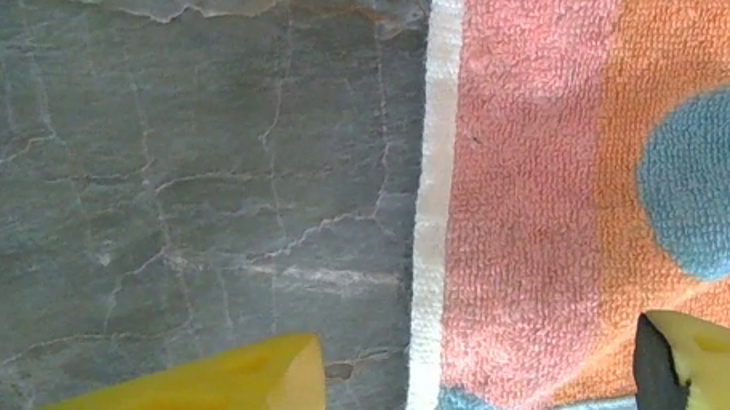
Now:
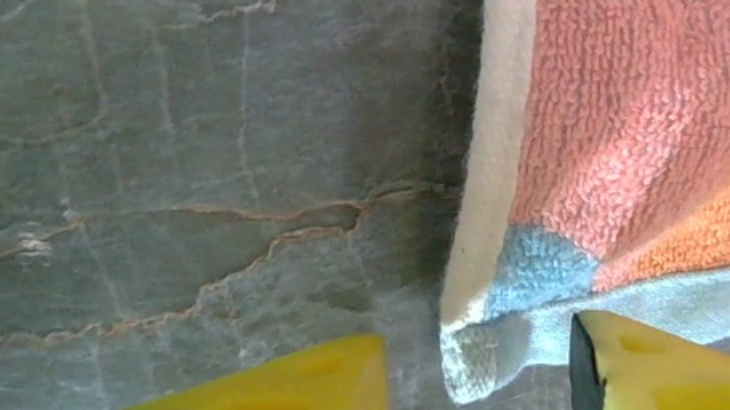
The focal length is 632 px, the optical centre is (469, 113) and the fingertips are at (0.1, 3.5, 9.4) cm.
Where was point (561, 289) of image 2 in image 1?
out of view
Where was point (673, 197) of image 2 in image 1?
[549, 373]
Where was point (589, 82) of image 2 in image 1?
[480, 306]
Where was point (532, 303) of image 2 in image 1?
out of view
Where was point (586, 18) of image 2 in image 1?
[477, 265]
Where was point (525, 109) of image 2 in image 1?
[440, 322]
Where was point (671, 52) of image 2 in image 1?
[536, 283]
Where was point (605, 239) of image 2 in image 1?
[505, 399]
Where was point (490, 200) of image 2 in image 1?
[427, 373]
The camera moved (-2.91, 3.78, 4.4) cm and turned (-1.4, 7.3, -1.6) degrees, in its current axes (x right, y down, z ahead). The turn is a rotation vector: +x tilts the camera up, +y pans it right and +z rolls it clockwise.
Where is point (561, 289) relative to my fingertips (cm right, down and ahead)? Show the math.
Same point in image 1: out of view, so can't triangulate
Depth by eye ≈ 9.7 cm
Right of the camera = (x − centre x) × depth / focal length = (561 − 469) × 9.7 / 632 = 1.4 cm
Down from the camera = (y − centre y) × depth / focal length = (289 − 113) × 9.7 / 632 = 2.7 cm
Offset = (right, down, depth) − fingertips = (1.4, 2.7, 9.7) − (0.1, 3.5, 9.4) = (1.3, -0.8, 0.3) cm
Is that point where the fingertips would close? maybe
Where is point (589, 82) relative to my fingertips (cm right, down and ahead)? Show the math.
Same point in image 1: (480, 306)
Lens distortion: small
With the camera's turn undone = (480, 306) rotated by (1.4, -7.3, 1.6) degrees = (394, 290)
Parallax in y = 290 − 82 = 208 px
Pixels from centre = 290 − 113 = 177 px
Depth = (focal length × move down − pixels from centre × move ahead) / parallax = (632 × 3.78 − 177 × 4.4) / 208 = (2388.96 − 778.8) / 208 = 1610.16 / 208 = 7.7 cm
Right of the camera = (x − centre x) × depth / focal length = (589 − 469) × 7.7 / 632 = 1.5 cm
Down from the camera = (y − centre y) × depth / focal length = (82 − 113) × 7.7 / 632 = -0.4 cm
Offset = (right, down, depth) − fingertips = (1.5, -0.4, 7.7) − (0.1, 3.5, 9.4) = (1.4, -3.9, -1.7) cm
Is that point where the fingertips would close? no
